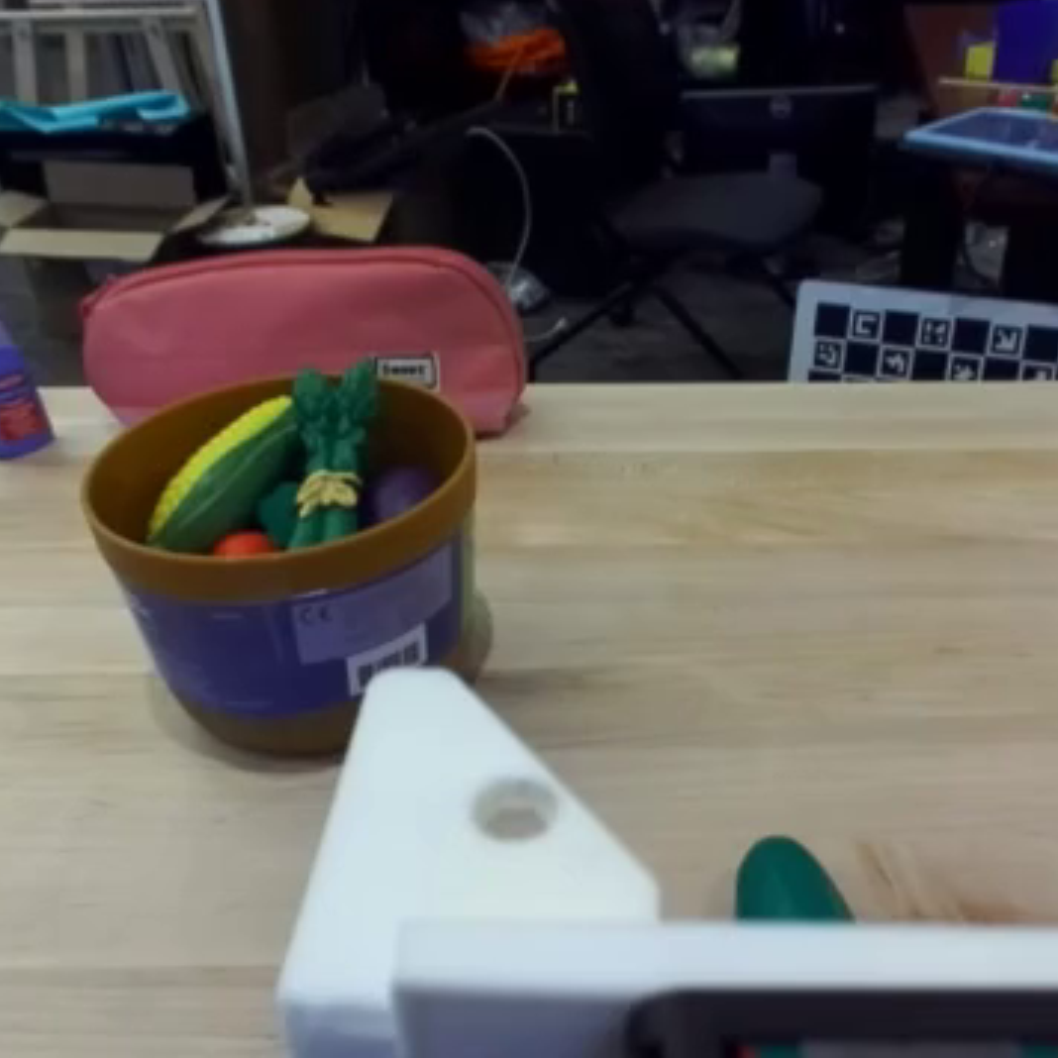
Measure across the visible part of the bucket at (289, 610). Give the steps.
True size ~ 12.8 cm
Edge pixels: (141, 631), (476, 471)
Size in pixels = sqrt((476 - 141)**2 + (631 - 471)**2) = 371 px
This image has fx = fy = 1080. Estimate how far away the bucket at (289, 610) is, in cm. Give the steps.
Distance from the camera = focal length * true size / size in pixels = 1080 * 12.8 / 371 = 37.3 cm
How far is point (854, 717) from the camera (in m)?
0.42
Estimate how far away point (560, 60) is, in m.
3.37
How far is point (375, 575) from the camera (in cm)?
35.9
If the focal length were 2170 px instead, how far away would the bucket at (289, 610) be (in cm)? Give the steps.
Distance from the camera = focal length * true size / size in pixels = 2170 * 12.8 / 371 = 74.9 cm
